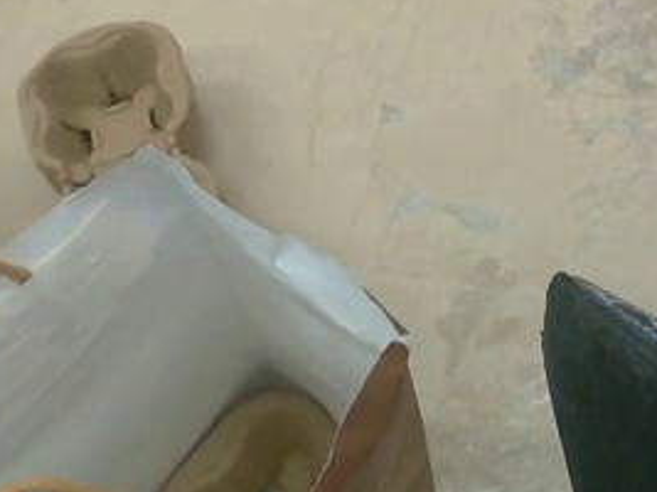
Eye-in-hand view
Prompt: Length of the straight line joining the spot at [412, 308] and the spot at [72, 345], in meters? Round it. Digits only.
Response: 0.26

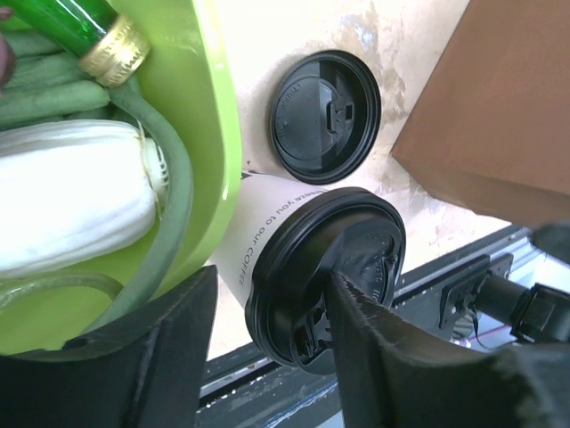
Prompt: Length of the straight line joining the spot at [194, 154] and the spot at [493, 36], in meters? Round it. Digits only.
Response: 0.26

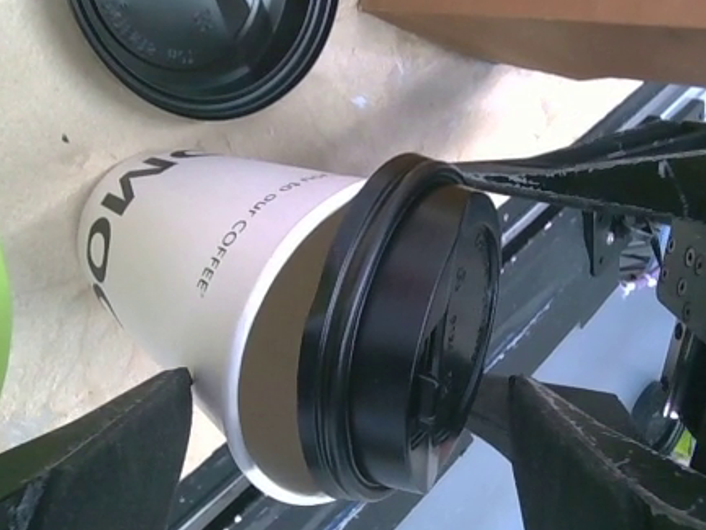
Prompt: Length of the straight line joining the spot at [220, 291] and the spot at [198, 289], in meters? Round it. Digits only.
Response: 0.01

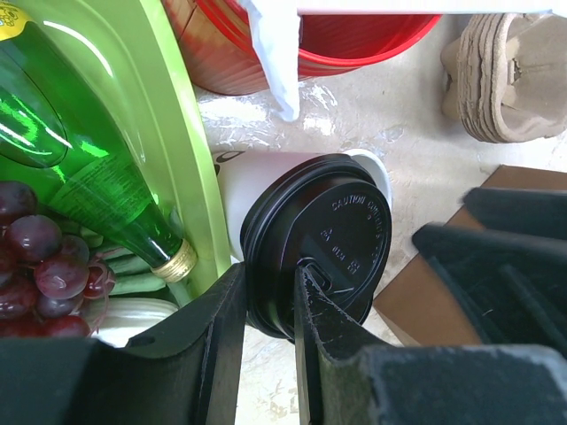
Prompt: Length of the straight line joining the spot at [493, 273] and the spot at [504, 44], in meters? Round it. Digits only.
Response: 0.19

